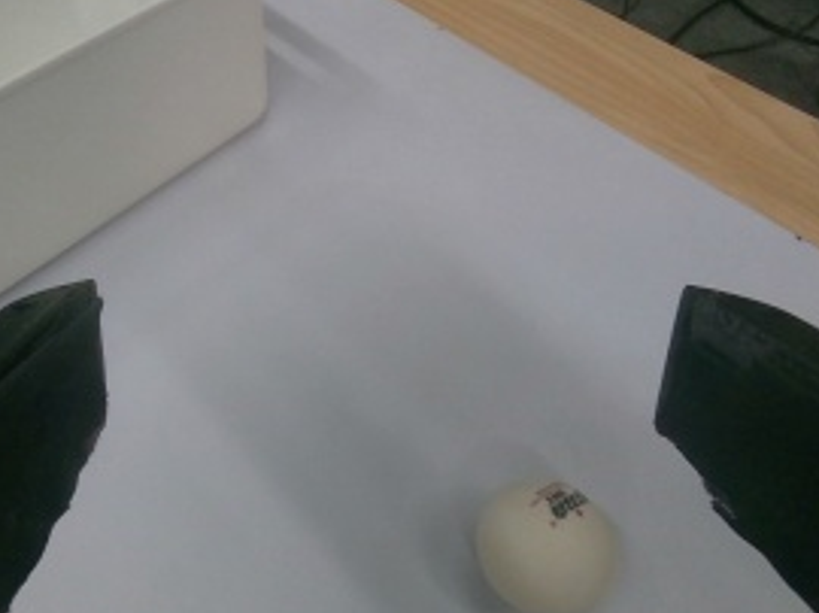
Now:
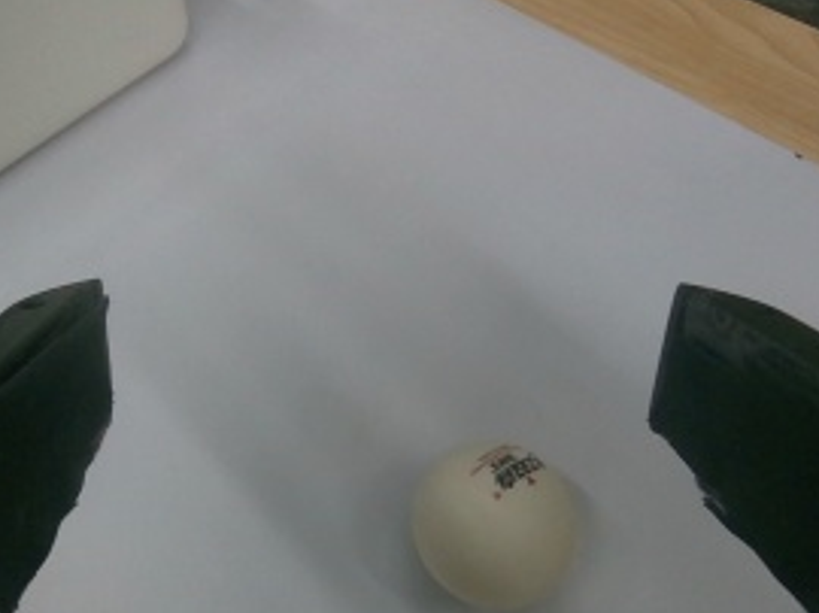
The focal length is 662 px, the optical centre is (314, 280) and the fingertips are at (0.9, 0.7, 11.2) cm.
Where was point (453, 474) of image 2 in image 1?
[514, 505]
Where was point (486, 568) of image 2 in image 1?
[543, 584]
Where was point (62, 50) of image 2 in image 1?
[166, 125]
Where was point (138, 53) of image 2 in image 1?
[225, 124]
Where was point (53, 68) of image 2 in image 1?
[156, 140]
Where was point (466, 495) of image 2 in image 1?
[527, 524]
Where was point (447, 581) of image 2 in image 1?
[509, 595]
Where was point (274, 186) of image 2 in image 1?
[339, 245]
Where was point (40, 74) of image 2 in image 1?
[145, 146]
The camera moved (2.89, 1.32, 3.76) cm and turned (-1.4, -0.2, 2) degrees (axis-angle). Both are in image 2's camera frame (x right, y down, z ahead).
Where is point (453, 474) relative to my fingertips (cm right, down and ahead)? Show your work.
Same point in image 1: (514, 505)
Lens distortion: small
Without the rotation = (514, 505) rotated by (1.4, 0.2, -2) degrees = (522, 480)
Disparity in x = 522 − 453 = 69 px
Pixels from centre = 522 − 314 = 208 px
Depth = (focal length × move right − pixels from centre × move ahead) / disparity = (662 × 2.89 − 208 × 3.76) / 69 = (1913.18 − 782.08) / 69 = 1131.1 / 69 = 16.4 cm
Right of the camera = (x − centre x) × depth / focal length = (453 − 314) × 16.4 / 662 = 3.4 cm
Down from the camera = (y − centre y) × depth / focal length = (474 − 280) × 16.4 / 662 = 4.8 cm
Offset = (right, down, depth) − fingertips = (3.4, 4.8, 16.4) − (0.9, 0.7, 11.2) = (2.5, 4.1, 5.2) cm
Is that point where the fingertips would close? no
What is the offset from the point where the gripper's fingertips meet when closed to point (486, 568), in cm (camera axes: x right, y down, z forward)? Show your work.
Same point in image 1: (543, 584)
Lens distortion: small
Without the rotation = (543, 584) rotated by (1.4, 0.2, -2) degrees = (553, 557)
Disparity in x = 553 − 486 = 67 px
Pixels from centre = 553 − 314 = 239 px
Depth = (focal length × move right − pixels from centre × move ahead) / disparity = (662 × 2.89 − 239 × 3.76) / 67 = (1913.18 − 898.64) / 67 = 1014.54 / 67 = 15.1 cm
Right of the camera = (x − centre x) × depth / focal length = (486 − 314) × 15.1 / 662 = 3.9 cm
Down from the camera = (y − centre y) × depth / focal length = (568 − 280) × 15.1 / 662 = 6.6 cm
Offset = (right, down, depth) − fingertips = (3.9, 6.6, 15.1) − (0.9, 0.7, 11.2) = (3.0, 5.9, 3.9) cm
Is that point where the fingertips would close? no
